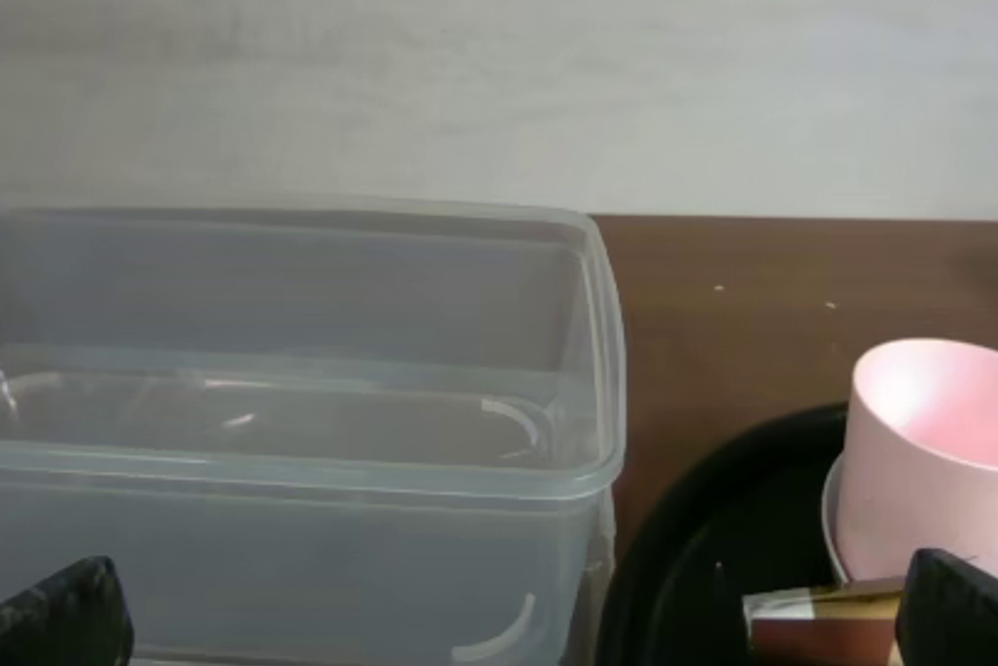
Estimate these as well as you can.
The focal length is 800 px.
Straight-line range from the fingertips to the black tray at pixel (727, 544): 257 millimetres.
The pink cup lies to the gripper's right.
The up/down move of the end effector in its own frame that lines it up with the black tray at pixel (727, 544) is 158 millimetres down.
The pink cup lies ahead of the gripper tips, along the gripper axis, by 185 millimetres.
